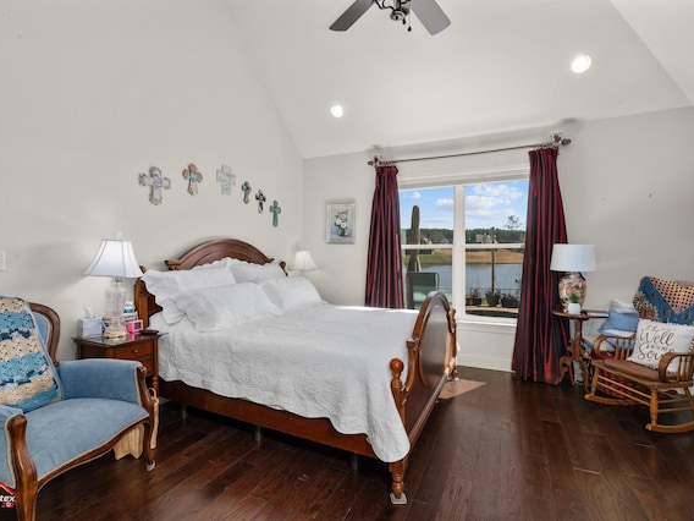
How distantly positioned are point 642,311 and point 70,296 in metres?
4.53

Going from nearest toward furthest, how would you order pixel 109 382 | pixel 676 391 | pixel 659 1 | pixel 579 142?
pixel 109 382
pixel 659 1
pixel 676 391
pixel 579 142

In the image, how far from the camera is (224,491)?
1.95 metres

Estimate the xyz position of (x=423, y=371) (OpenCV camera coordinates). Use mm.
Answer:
(487, 705, 2371)

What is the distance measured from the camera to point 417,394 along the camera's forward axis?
2288 millimetres

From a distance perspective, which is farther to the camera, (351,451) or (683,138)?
(683,138)

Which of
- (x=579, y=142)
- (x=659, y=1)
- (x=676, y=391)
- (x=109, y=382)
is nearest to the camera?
(x=109, y=382)

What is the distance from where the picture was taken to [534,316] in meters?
3.74

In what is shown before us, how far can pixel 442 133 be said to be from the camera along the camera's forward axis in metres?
4.23

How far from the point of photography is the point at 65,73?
2.41 metres

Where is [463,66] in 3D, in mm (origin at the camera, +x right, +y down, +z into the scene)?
(1115, -1853, 3556)

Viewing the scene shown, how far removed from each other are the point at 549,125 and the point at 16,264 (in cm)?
456

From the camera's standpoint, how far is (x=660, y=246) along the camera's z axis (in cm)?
346

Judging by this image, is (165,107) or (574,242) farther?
(574,242)

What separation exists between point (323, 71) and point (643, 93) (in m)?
3.03

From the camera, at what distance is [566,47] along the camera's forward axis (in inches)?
126

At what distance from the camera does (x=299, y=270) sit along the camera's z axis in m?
4.82

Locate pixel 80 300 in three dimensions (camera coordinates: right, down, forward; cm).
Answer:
(-182, 27, 252)

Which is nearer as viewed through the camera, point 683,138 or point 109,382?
point 109,382

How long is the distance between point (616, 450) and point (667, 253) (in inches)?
82.2

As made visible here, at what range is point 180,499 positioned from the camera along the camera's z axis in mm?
1877

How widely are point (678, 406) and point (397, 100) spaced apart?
374cm

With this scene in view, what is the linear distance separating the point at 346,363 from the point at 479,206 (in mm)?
3009
